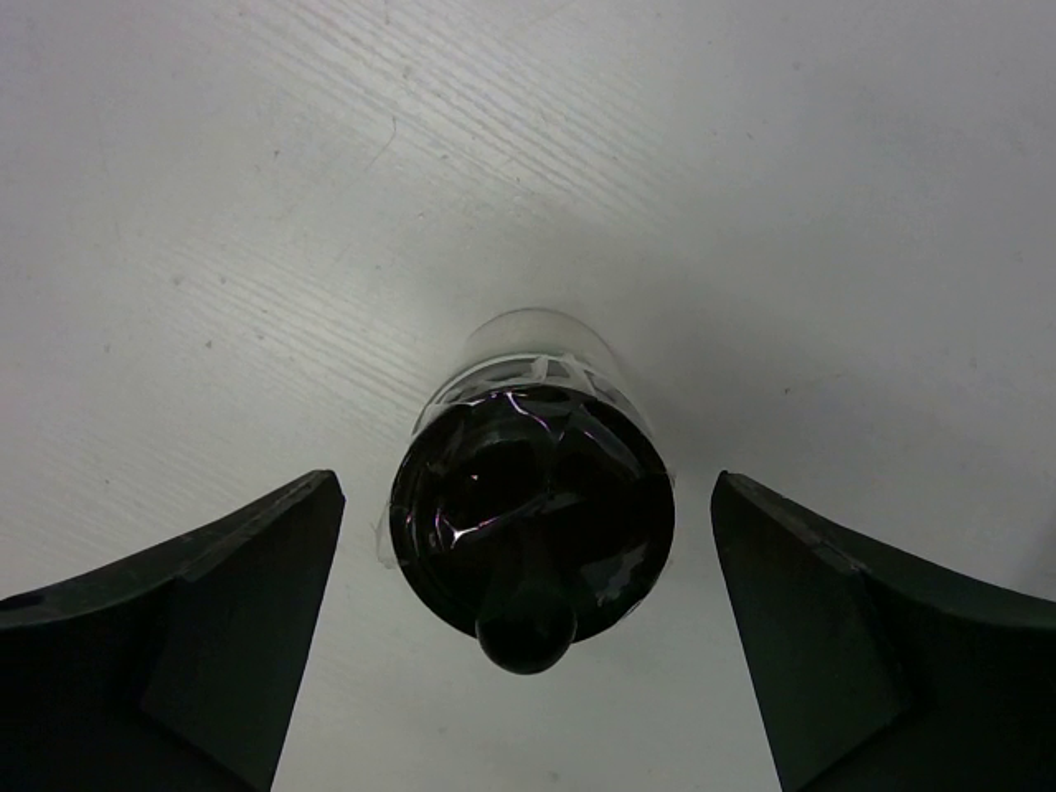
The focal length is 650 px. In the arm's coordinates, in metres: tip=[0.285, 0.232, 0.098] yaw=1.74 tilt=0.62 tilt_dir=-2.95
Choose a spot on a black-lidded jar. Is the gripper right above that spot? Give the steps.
Black-lidded jar: pixel (533, 502)
Where the gripper would land: (522, 484)
Error right in the image ≈ 0.003 m
Error up in the image ≈ 0.005 m, after correcting for the viewing angle (in raw pixels, the point is below the landing spot)
Image right, in the arm's axes = (cos(yaw), sin(yaw)) = (cos(1.74), sin(1.74)) = (-0.168, 0.986)
Image up, in the arm's axes = (-sin(yaw), cos(yaw)) = (-0.986, -0.168)
Move = error right × image right + error up × image up = 0.003 × (-0.168, 0.986) + 0.005 × (-0.986, -0.168) = (-0.005, 0.002) m
New position = tip + move = (0.285, 0.232) + (-0.005, 0.002) = (0.280, 0.234) m
Length of the move = √((-0.005)² + 0.002²) = 0.005 m
Lined up (within 0.02 m)? 0.005 < 0.02, so yes
